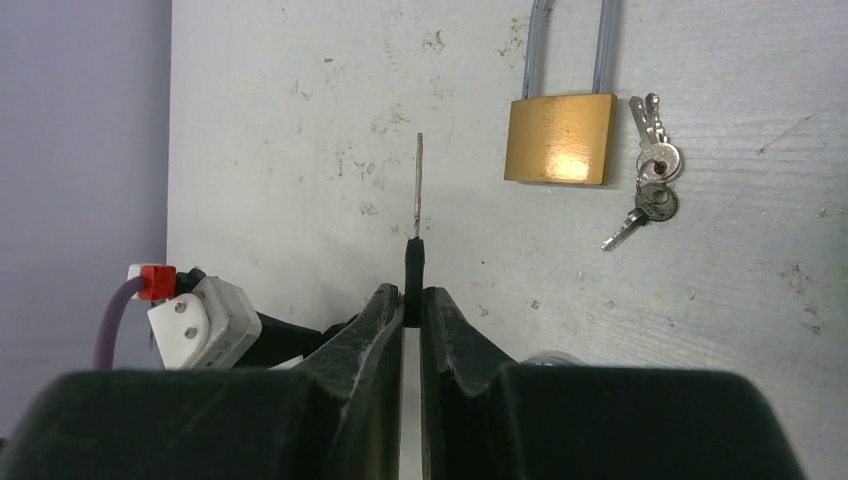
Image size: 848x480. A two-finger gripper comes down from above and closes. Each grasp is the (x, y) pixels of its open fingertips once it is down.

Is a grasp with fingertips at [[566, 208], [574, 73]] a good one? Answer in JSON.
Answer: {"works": true}

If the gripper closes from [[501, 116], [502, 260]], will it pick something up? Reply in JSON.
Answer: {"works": false, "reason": "slips"}

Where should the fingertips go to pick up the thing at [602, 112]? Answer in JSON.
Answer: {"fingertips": [[555, 203], [568, 78]]}

